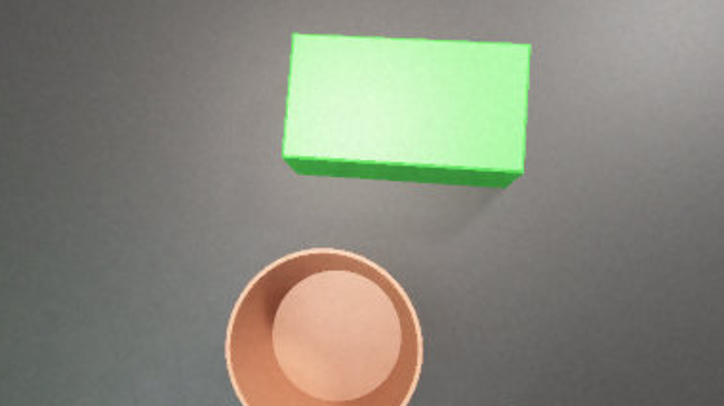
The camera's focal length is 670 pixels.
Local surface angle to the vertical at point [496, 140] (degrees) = 90
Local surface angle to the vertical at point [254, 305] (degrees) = 6
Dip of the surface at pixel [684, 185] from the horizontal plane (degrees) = 0
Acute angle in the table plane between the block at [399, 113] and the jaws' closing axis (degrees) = 6
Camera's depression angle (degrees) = 83
